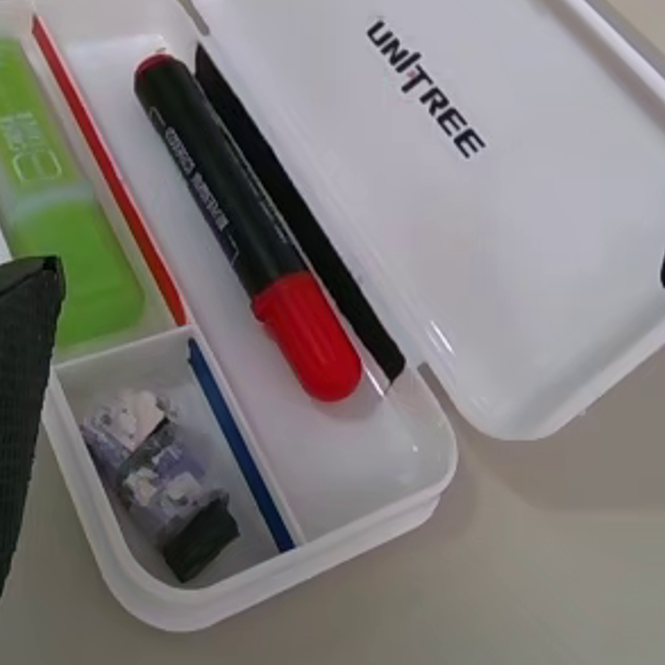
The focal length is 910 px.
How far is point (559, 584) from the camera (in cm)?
22.3
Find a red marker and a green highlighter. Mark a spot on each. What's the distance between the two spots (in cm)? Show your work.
Red marker: pixel (289, 300), depth ≈ 24.6 cm
Green highlighter: pixel (46, 203), depth ≈ 25.5 cm
Difference in the image plane ≈ 7.4 cm
Depth difference = 25.5 − 24.6 = 0.9 cm
Distance = √(difference in the image plane² + depth difference²) = √(7.4² + 0.9²) = 7.5 cm
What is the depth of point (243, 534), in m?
0.214
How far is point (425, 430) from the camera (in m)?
0.237
